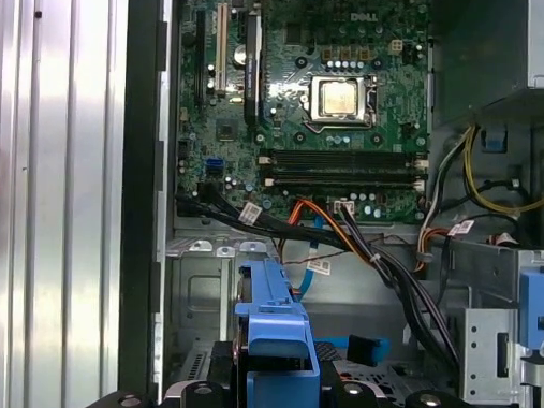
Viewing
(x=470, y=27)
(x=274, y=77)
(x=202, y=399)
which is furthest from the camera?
(x=274, y=77)

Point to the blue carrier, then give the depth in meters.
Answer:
[277,348], 0.124 meters

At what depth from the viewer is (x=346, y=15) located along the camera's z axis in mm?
425

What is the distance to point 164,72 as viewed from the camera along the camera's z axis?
267 mm

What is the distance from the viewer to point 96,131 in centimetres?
43.4

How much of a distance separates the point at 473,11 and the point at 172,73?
0.848ft

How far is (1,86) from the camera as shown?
1.407ft

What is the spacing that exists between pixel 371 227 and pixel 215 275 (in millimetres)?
165

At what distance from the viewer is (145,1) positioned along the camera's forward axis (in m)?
0.260

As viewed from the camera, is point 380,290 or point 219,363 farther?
point 380,290

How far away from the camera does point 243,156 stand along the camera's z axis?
0.419 m

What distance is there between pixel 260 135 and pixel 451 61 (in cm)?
18.9

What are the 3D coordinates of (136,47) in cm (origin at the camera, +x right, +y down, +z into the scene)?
(-8.5, -9.8, 26.0)

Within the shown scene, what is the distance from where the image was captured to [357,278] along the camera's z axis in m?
0.443

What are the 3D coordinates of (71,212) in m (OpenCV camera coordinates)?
(-0.211, 0.009, 0.432)

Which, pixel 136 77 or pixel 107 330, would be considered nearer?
pixel 136 77

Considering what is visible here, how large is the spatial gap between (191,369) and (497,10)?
381 millimetres

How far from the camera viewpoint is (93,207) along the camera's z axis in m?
0.433
